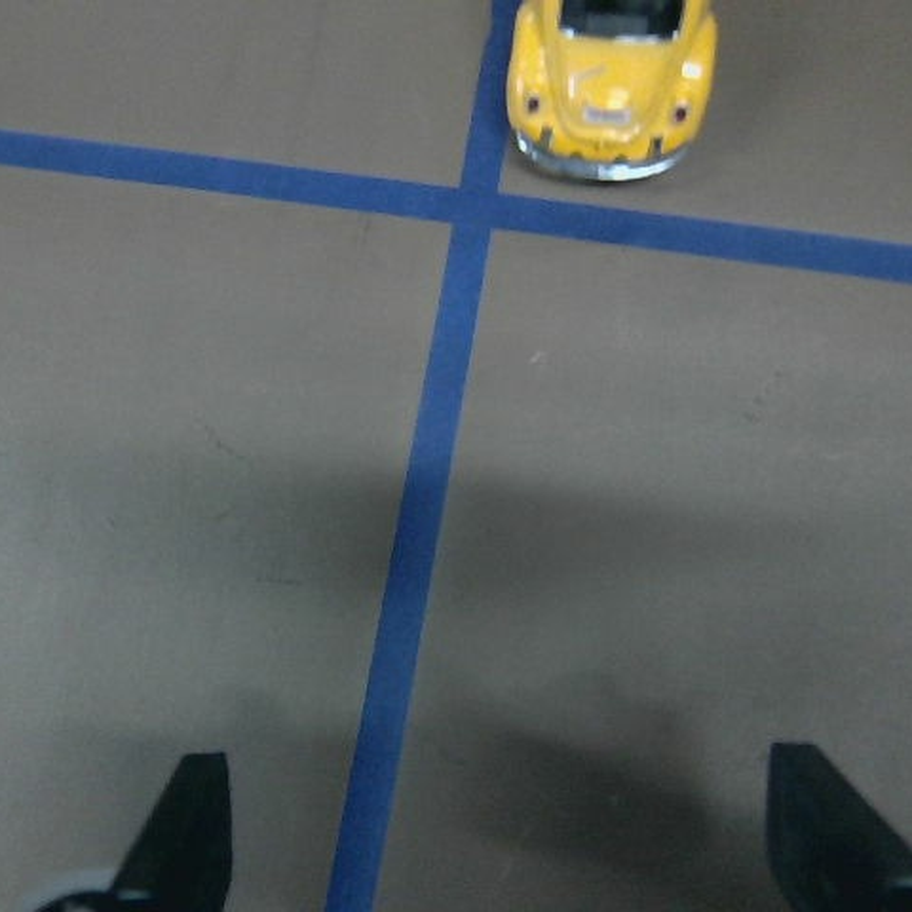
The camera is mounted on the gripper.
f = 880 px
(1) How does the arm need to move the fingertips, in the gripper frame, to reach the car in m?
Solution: right: 0.030 m, then up: 0.139 m, then forward: 0.056 m
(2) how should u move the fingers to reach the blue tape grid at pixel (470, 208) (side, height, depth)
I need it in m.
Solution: left: 0.001 m, then up: 0.114 m, then forward: 0.079 m
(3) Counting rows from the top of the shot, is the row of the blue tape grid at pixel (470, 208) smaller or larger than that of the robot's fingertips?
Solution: smaller
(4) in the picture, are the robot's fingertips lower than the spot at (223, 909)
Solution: no
